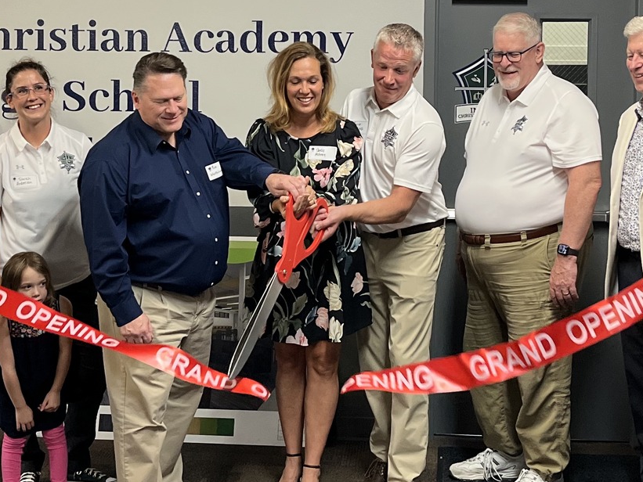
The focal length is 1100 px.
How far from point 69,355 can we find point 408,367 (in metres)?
1.23

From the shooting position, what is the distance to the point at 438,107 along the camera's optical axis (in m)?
5.00

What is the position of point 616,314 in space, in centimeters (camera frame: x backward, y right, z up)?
(-334, 89, -22)

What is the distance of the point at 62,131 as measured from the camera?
14.2 ft

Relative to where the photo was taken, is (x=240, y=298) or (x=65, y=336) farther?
(x=240, y=298)

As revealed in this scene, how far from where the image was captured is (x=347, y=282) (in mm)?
4039

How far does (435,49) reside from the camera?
4923 mm

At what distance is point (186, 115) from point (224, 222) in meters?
0.41

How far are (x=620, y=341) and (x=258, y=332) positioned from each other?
1641mm

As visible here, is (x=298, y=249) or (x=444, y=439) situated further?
(x=444, y=439)

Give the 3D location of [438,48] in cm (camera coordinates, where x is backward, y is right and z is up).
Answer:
(-493, 53, 88)

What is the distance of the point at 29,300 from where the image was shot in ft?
12.2

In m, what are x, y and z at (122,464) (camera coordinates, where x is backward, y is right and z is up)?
(-3.83, -0.68, -0.75)

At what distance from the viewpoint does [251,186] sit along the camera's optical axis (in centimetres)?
396

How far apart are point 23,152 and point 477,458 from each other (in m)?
2.20

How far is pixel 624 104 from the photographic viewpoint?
4937mm

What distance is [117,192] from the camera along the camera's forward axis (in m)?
3.63

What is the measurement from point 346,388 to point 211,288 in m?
0.60

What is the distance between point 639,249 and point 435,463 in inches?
56.0

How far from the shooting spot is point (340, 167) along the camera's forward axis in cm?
393

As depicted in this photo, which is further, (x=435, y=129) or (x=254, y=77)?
(x=254, y=77)
